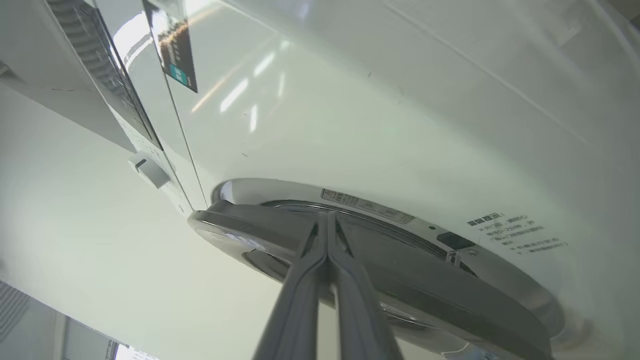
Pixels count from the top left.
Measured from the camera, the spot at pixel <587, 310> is 0.154 m away.
